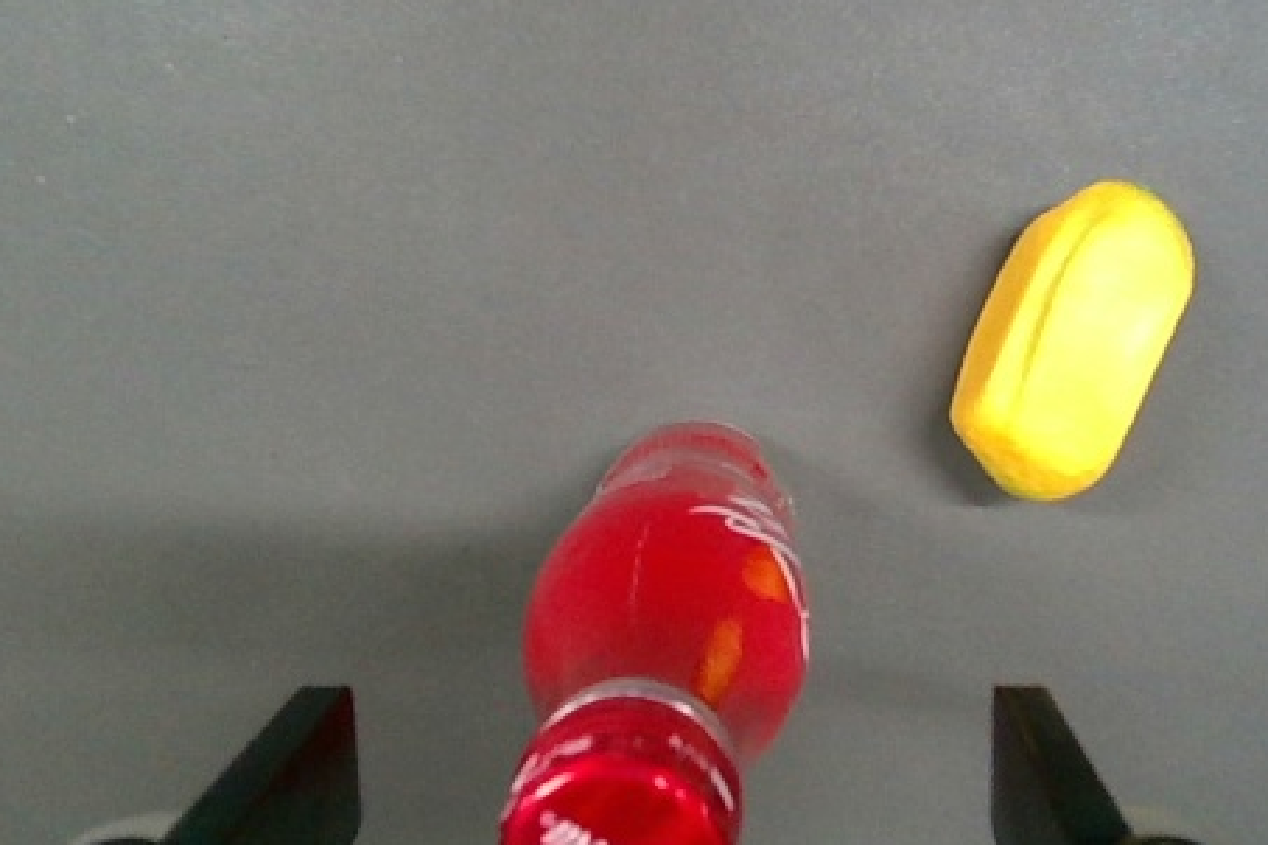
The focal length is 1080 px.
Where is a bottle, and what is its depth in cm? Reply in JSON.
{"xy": [670, 616], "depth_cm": 16.1}
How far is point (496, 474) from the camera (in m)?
0.305
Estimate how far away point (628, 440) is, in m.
0.304
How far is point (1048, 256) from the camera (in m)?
0.268
